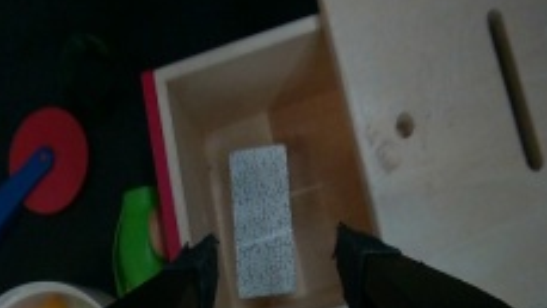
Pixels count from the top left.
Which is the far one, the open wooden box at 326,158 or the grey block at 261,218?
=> The open wooden box
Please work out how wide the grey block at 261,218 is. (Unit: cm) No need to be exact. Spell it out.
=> Four centimetres
